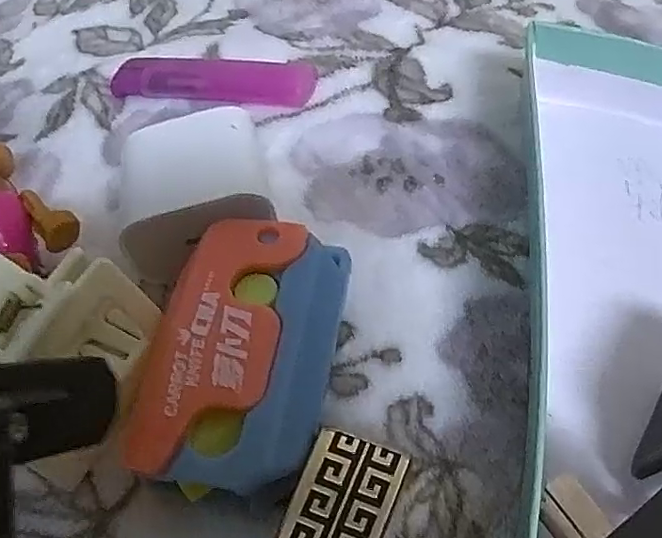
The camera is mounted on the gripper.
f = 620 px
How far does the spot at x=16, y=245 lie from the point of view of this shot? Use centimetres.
about 15.8 cm
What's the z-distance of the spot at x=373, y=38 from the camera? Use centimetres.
about 24.0 cm
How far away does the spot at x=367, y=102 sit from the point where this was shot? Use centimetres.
about 21.4 cm
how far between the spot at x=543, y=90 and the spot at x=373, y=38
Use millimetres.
about 72 mm
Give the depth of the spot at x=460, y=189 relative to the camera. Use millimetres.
about 185 mm
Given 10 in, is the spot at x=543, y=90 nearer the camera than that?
yep
